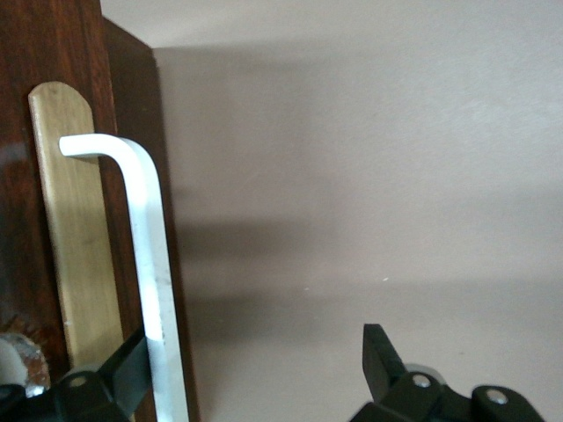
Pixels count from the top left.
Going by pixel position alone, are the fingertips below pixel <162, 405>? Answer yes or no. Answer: No.
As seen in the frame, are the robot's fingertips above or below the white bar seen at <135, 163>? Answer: Below.
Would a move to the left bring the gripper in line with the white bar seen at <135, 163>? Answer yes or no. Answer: Yes.
